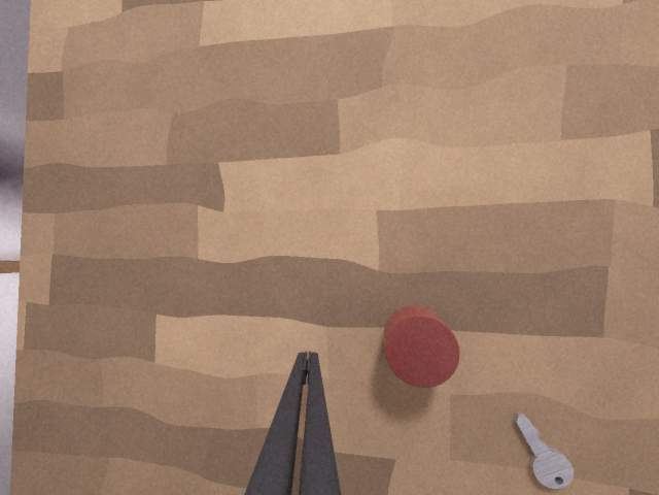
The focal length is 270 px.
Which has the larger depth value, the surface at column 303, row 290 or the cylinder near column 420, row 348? The surface at column 303, row 290.
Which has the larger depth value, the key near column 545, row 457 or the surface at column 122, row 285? The surface at column 122, row 285.
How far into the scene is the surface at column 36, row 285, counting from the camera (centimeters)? 20.3 cm.
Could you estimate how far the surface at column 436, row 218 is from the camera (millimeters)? 155 mm.
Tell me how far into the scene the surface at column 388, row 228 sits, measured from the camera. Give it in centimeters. 15.9 cm.
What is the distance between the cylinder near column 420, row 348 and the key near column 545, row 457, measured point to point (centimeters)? 9.2 cm.
